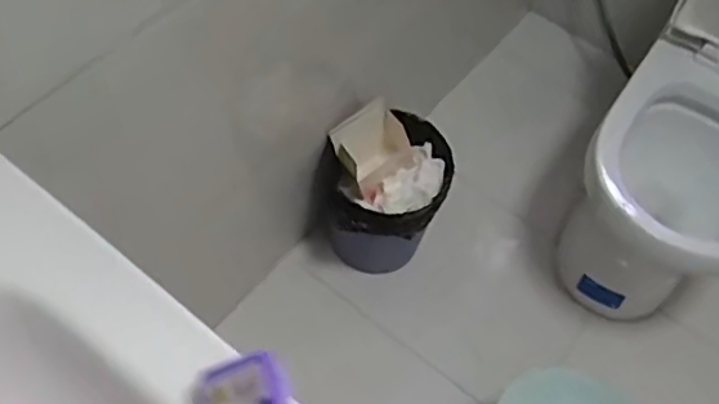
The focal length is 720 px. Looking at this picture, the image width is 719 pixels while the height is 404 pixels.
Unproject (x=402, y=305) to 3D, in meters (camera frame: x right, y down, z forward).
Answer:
(0.097, 0.232, 1.609)

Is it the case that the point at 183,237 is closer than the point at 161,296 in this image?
No

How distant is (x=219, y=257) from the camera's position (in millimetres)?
1556

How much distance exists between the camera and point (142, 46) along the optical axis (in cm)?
147.4

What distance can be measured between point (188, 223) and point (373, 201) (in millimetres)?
431

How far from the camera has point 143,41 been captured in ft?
4.839

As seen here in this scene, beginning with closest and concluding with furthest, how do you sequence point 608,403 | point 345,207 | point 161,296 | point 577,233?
point 161,296
point 608,403
point 345,207
point 577,233

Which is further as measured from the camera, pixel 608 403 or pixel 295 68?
pixel 295 68

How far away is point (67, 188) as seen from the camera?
1517mm

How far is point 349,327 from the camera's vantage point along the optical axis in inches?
54.43

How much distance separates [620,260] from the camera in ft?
4.781

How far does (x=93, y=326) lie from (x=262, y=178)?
1037mm

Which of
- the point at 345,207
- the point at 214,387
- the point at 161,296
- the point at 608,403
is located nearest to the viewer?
the point at 214,387

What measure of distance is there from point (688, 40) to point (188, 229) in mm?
1138

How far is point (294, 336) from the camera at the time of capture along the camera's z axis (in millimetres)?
1377

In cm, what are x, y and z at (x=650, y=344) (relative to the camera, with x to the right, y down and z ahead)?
(64.3, 31.5, 159.0)

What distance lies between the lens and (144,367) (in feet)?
1.577

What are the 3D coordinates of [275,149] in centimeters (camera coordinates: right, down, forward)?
(-17.6, -10.9, 149.9)

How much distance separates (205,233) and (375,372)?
0.481m

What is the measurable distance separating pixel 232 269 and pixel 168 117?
35.2cm

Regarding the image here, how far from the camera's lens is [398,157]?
1442 millimetres

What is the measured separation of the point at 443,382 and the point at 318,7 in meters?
0.764

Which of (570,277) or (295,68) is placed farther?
(570,277)
